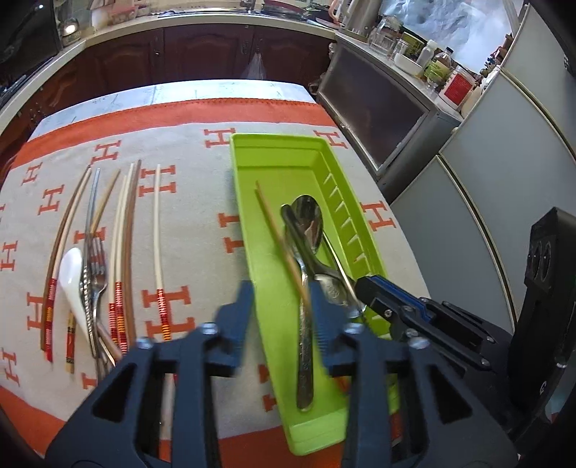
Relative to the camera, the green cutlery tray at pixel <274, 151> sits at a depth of 0.253 m.
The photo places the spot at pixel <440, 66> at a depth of 0.493 m.
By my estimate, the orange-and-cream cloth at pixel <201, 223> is 0.212 m from the camera.
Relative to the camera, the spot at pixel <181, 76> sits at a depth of 0.702 m.
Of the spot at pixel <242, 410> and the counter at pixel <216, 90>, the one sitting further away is the counter at pixel <216, 90>.
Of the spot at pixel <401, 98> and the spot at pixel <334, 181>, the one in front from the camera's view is the spot at pixel <334, 181>.
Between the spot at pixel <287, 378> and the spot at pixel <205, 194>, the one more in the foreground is the spot at pixel <287, 378>.
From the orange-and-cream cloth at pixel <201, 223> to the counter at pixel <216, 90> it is 0.303 m.
